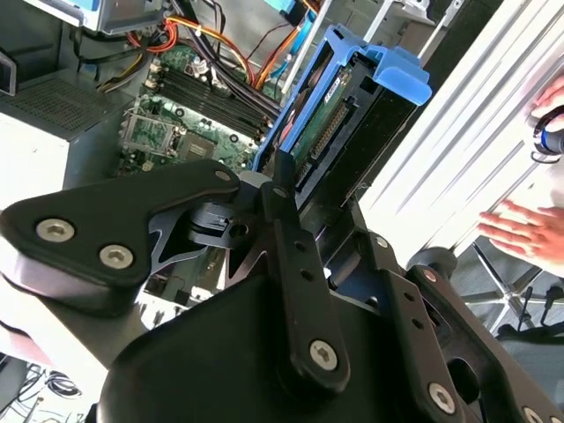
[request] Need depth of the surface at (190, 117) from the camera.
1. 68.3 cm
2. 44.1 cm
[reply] 2.
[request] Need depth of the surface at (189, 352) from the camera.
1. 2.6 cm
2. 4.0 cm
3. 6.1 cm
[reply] 3.
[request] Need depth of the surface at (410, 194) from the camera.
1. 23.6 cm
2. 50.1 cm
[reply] 2.
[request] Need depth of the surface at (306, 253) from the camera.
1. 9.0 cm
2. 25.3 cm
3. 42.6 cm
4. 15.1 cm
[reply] 1.
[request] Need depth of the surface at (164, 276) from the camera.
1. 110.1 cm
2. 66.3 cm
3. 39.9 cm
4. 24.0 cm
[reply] 3.
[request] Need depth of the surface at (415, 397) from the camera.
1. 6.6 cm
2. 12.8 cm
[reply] 1.
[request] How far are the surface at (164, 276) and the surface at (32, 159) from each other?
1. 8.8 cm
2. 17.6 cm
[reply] 2.
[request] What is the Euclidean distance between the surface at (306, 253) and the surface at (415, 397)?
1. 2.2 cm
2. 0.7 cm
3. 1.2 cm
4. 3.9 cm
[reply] 4.
